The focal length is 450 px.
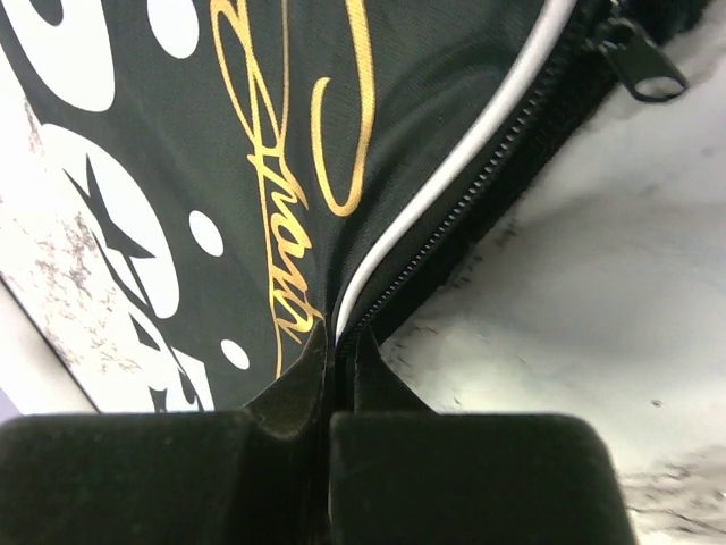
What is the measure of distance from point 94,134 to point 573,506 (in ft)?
0.870

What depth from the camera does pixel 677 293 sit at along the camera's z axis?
0.099 m

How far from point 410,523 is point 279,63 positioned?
0.131 metres

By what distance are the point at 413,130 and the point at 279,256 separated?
8.4cm

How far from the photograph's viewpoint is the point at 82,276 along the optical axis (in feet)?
1.166

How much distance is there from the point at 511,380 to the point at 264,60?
0.125 meters

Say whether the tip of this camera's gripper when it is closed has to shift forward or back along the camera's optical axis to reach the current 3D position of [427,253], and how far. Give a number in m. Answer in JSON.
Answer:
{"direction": "back", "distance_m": 0.030}

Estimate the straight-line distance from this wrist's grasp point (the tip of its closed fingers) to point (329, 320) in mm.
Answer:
15

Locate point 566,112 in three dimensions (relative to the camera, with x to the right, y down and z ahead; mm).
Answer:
(42, -34, 93)

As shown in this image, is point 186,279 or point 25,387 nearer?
point 186,279

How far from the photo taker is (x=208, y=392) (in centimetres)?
30.4

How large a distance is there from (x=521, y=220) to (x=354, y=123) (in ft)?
0.168

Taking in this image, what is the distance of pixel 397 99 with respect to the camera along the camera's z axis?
0.110m

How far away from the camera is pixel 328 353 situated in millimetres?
113

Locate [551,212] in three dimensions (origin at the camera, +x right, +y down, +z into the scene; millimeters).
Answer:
(45, -15, 107)

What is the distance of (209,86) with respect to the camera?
15.6 centimetres

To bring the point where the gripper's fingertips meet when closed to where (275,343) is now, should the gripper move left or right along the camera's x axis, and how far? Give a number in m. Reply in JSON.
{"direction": "left", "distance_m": 0.037}

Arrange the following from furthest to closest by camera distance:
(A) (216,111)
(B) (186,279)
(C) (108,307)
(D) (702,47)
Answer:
(C) (108,307)
(B) (186,279)
(A) (216,111)
(D) (702,47)

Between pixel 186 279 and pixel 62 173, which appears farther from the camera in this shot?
pixel 62 173

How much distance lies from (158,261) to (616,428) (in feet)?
0.771

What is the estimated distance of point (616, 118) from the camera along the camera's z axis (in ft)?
0.295

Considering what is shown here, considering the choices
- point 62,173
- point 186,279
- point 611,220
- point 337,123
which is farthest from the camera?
point 62,173

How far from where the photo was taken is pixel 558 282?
115mm

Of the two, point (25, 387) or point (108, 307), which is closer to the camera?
point (108, 307)

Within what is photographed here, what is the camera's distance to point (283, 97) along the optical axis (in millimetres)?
136

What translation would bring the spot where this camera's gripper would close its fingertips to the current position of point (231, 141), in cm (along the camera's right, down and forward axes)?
(-4.3, -6.9, 1.4)

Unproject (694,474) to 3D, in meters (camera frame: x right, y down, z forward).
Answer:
(0.088, 0.053, 0.118)
